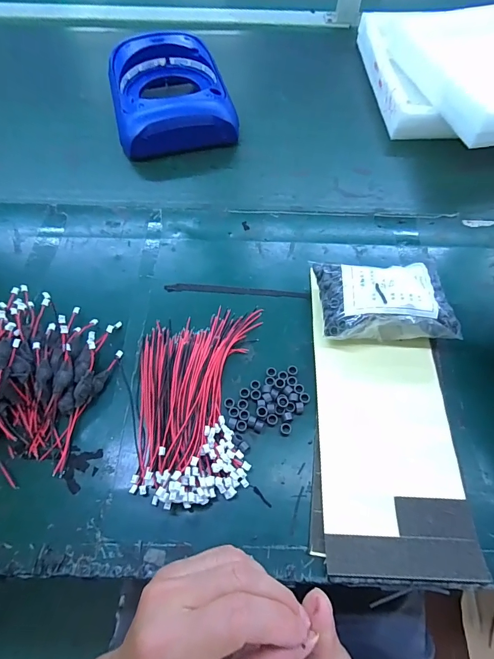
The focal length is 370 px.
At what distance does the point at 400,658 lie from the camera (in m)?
0.351

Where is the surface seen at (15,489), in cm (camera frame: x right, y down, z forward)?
(-19.6, 13.6, 31.4)

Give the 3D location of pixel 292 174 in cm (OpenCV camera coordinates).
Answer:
(6.4, -21.7, 52.1)

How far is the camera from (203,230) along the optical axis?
0.460 meters

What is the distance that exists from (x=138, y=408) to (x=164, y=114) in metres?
0.390

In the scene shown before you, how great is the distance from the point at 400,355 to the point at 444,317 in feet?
0.187

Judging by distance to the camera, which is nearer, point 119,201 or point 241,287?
point 241,287

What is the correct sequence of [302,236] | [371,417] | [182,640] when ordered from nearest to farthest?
[182,640]
[371,417]
[302,236]

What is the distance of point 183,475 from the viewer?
11.64 inches

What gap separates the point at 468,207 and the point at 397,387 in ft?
0.942

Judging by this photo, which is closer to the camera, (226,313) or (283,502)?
(283,502)

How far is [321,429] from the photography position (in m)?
0.337

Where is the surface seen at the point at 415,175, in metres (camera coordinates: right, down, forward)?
(0.236, -0.215, 0.521)

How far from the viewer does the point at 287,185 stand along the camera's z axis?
508mm

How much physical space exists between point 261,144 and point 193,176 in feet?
0.370

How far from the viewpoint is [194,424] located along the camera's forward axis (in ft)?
1.079

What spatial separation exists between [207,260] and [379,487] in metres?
0.296

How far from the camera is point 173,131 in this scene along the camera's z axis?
0.496 m

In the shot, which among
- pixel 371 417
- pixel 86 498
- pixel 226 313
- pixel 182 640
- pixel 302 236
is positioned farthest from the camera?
pixel 302 236

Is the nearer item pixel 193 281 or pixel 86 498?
pixel 86 498

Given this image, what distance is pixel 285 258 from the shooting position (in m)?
0.443

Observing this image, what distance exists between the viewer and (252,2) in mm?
747

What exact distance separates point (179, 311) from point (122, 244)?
120 mm
